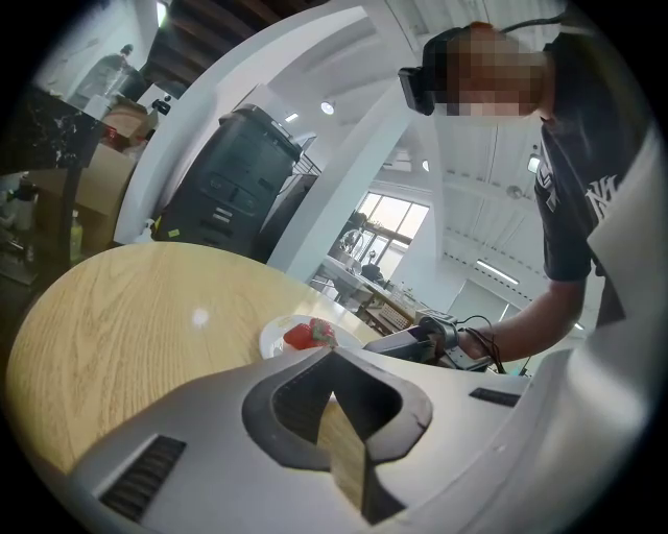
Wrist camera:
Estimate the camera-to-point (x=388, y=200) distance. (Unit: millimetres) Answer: 5594 mm
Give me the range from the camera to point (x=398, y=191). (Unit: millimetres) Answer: 5481 mm
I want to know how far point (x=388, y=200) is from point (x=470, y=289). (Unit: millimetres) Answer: 4223 mm
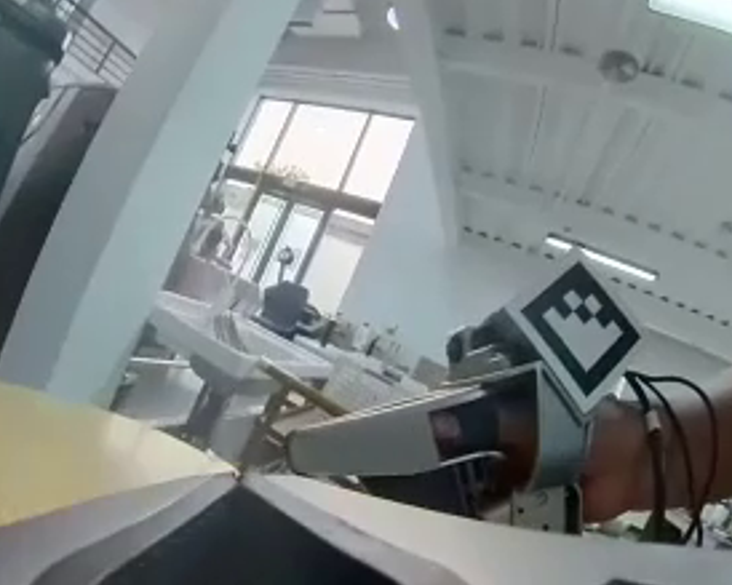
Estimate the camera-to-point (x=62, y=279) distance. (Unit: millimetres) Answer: 676 mm
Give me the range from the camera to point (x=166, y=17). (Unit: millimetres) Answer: 770 mm
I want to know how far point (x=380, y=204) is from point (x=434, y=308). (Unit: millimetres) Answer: 1554 mm
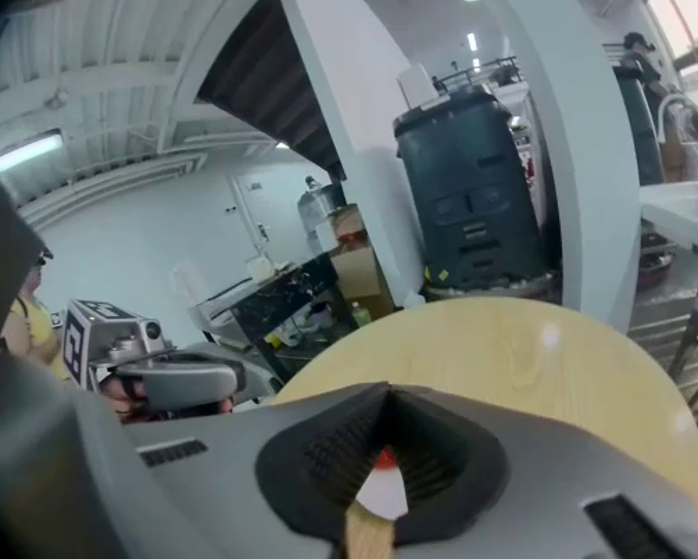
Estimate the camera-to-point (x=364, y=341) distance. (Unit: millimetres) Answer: 400 mm
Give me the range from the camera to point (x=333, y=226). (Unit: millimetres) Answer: 1691 mm
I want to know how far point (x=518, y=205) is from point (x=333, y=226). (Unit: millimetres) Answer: 1314 mm
